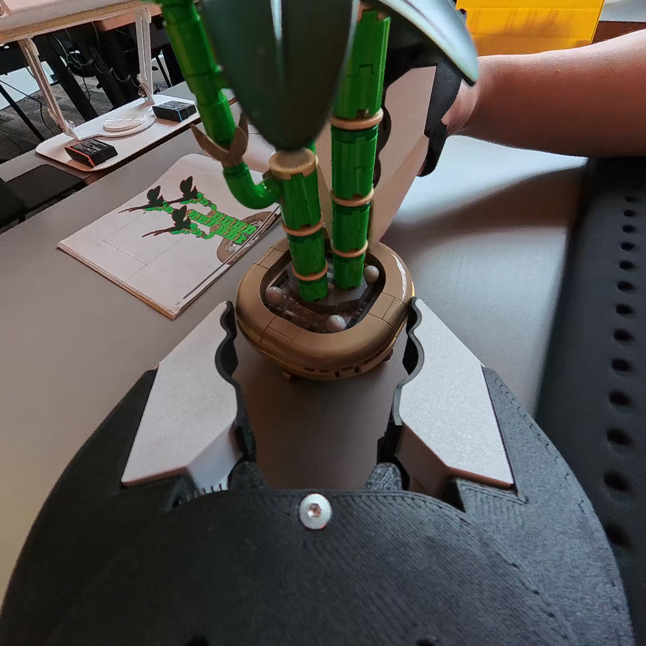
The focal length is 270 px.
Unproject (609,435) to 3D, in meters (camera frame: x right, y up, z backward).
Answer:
(0.139, -0.055, -0.131)

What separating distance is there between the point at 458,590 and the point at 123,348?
0.765ft

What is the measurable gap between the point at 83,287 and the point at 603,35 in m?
0.929

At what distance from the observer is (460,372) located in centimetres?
8.6

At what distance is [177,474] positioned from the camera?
0.198 ft

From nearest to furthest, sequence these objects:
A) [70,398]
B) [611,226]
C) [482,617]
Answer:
[482,617]
[70,398]
[611,226]

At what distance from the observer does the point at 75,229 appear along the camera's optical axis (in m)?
0.286

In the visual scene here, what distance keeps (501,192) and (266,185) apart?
28.2 centimetres

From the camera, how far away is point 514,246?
231 millimetres

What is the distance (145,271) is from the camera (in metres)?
0.243

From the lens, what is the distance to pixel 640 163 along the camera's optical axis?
245 mm

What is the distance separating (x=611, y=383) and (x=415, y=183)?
0.240 meters

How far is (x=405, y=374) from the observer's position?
17.6 cm

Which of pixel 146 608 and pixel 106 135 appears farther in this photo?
pixel 106 135

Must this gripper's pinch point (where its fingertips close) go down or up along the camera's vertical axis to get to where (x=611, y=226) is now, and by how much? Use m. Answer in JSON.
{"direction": "up", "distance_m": 0.059}

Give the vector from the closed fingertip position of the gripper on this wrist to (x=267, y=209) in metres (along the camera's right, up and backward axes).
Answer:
(-0.055, 0.101, -0.123)

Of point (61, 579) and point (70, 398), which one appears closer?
point (61, 579)

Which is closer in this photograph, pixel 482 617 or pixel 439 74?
pixel 482 617

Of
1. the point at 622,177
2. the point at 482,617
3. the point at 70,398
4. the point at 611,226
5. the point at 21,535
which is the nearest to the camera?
the point at 482,617

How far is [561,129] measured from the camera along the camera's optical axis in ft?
0.745

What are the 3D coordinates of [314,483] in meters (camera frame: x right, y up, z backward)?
(-0.005, -0.086, -0.146)

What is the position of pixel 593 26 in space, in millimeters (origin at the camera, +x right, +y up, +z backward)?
(340, 373, -342)

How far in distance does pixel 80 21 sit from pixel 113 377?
1.258ft

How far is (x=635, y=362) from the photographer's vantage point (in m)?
0.148

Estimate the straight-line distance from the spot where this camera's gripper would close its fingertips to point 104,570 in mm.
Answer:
127

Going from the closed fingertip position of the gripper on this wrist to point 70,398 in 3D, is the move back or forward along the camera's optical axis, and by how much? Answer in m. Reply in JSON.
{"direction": "forward", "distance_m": 0.029}

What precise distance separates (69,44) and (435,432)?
200.5 cm
